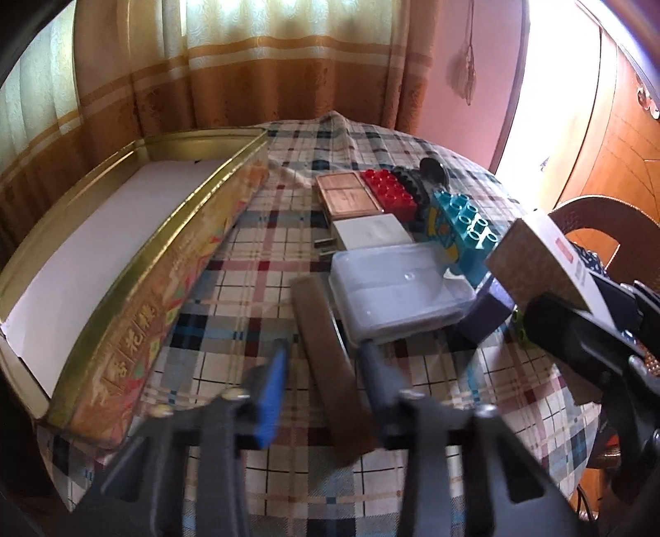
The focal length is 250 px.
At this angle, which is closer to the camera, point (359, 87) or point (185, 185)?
point (185, 185)

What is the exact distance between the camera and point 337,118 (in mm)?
343

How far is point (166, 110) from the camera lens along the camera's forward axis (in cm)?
45.8

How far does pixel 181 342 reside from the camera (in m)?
0.128

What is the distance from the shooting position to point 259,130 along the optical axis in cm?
21.2

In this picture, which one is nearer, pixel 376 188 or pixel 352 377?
pixel 352 377

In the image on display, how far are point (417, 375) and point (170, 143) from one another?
1.122 feet

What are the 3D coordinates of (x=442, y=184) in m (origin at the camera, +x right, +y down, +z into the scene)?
(0.109, -0.089, 0.199)

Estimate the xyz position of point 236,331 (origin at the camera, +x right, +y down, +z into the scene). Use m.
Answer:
(-0.049, 0.028, 0.136)

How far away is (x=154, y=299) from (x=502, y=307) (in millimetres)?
179

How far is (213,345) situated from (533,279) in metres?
0.152

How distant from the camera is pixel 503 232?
203 mm

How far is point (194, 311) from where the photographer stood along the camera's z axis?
0.468 feet

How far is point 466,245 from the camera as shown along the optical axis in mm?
136

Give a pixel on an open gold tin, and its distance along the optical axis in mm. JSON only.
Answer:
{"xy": [136, 264], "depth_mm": 90}

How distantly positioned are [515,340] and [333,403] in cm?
13.2

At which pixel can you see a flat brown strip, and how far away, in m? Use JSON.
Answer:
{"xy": [325, 364], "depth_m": 0.114}

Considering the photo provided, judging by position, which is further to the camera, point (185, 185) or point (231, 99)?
point (231, 99)

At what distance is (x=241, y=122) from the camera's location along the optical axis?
1.796ft
